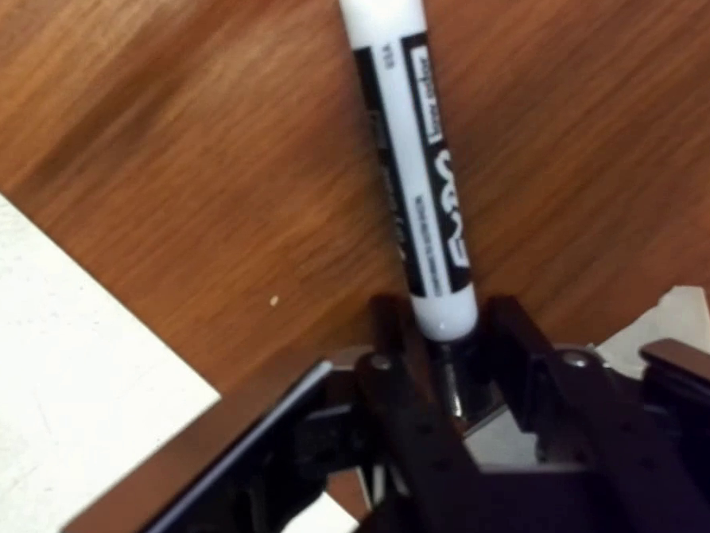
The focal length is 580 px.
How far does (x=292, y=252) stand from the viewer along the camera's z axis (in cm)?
16.5

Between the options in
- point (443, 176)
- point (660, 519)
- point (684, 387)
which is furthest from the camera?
point (443, 176)

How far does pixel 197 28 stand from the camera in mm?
145

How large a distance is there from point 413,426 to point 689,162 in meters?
0.112

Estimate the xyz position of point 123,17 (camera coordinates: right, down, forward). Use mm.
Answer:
(-57, -62, 145)

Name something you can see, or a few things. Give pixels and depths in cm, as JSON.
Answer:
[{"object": "dry-erase marker", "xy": [410, 173], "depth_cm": 13.8}]

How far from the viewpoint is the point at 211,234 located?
6.42 inches

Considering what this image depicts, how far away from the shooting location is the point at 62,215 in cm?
16.2

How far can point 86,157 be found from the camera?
15.6 centimetres

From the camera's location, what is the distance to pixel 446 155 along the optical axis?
0.140 meters

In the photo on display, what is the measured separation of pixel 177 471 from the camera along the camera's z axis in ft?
0.303

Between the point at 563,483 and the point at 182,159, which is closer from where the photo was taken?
the point at 563,483

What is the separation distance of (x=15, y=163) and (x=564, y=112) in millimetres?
146

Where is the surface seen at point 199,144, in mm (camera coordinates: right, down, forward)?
(-41, -32, 155)

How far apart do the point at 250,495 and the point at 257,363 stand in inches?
3.45

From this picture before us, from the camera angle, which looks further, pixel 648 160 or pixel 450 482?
pixel 648 160

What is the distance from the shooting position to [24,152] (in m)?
0.156

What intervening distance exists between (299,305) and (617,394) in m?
0.091
